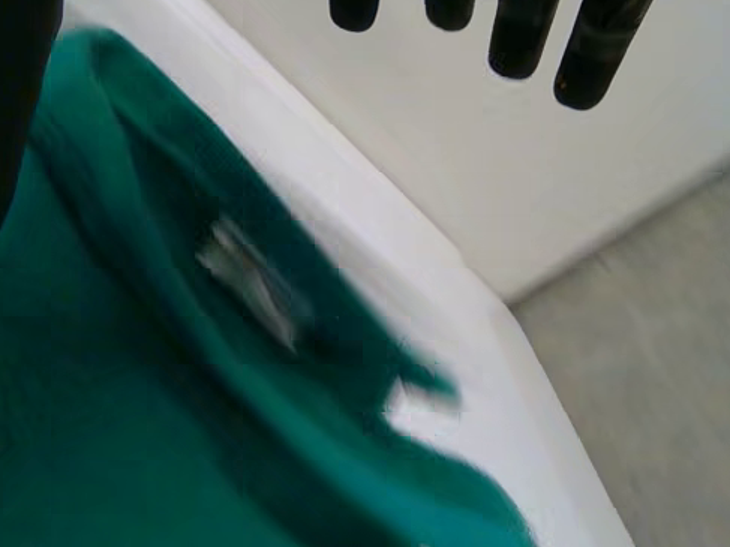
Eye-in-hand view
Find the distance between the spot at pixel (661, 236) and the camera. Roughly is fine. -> Around 78 centimeters.
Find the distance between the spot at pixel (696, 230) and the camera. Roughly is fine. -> Around 75 centimeters.
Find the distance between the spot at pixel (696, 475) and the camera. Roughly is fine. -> Around 62 centimeters.
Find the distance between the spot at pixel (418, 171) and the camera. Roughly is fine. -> Around 68 centimeters.
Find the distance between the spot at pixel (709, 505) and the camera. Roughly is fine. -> Around 60 centimeters.
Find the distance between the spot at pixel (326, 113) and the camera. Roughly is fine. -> Around 61 centimeters.
